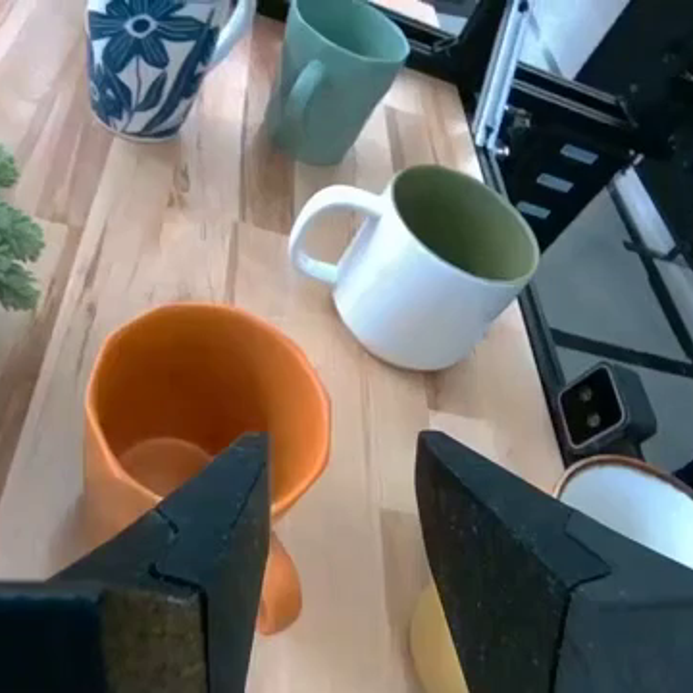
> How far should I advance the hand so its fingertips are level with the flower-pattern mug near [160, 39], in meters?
0.317
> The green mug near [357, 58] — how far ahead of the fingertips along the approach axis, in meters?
0.360
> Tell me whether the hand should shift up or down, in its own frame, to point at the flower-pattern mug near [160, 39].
up
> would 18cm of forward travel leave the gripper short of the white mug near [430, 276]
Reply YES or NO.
YES.
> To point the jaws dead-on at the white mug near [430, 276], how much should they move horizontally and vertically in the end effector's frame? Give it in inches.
right: 2.4, down: 0.8
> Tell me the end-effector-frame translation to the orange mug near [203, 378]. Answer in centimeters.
left: 5.0, down: 4.7, forward: 15.2
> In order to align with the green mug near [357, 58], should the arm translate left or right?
right
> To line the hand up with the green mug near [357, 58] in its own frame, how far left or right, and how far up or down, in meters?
right: 0.030, up: 0.098
